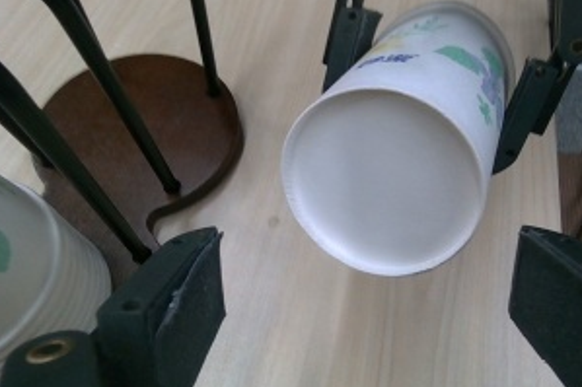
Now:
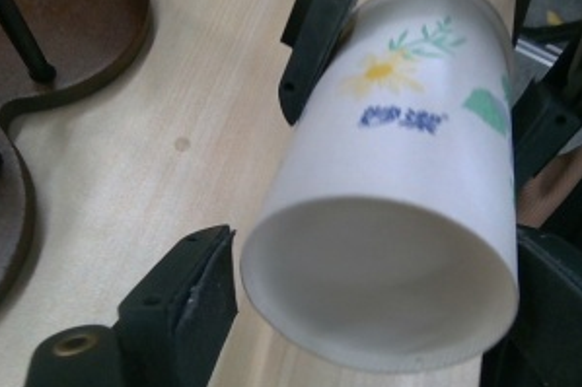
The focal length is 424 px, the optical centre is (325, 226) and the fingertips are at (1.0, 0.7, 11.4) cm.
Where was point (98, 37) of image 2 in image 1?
[205, 153]
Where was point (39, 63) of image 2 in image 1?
[170, 179]
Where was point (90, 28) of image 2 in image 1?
[200, 147]
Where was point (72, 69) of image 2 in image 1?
[191, 179]
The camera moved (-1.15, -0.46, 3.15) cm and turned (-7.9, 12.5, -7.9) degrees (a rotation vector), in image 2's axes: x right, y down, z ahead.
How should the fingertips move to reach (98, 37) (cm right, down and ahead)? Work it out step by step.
Match in image 1: (205, 153)
Lens distortion: small, but the point shifts too little to triangulate reliably
Depth ≈ 16.3 cm
Right of the camera = (x − centre x) × depth ÷ focal length = (98 − 325) × 16.3 ÷ 424 = -8.7 cm
Down from the camera = (y − centre y) × depth ÷ focal length = (37 − 226) × 16.3 ÷ 424 = -7.3 cm
Offset = (right, down, depth) − fingertips = (-8.7, -7.3, 16.3) − (1.0, 0.7, 11.4) = (-9.7, -8.0, 4.9) cm
Would closing now pinch that exact spot? no
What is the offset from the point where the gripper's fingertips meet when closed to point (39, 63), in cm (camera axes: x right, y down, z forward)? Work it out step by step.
Match in image 1: (170, 179)
Lens distortion: small, but the point shifts too little to triangulate reliably
Depth ≈ 14.3 cm
Right of the camera ≈ -9.8 cm
Down from the camera ≈ -5.6 cm
Offset = (right, down, depth) − fingertips = (-9.8, -5.6, 14.3) − (1.0, 0.7, 11.4) = (-10.8, -6.3, 2.9) cm
Would closing now pinch that exact spot? no
